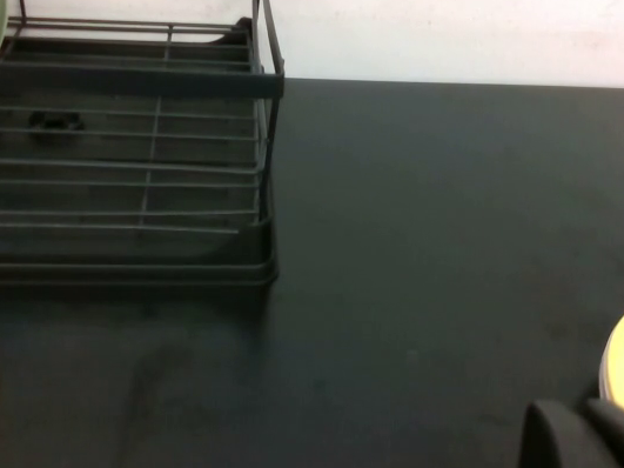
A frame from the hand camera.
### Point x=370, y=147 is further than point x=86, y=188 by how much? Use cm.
10.2cm.

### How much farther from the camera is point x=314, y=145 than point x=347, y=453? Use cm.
23.0cm.

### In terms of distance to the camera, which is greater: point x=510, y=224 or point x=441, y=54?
Point x=441, y=54.

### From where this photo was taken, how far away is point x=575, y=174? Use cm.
57.8cm.

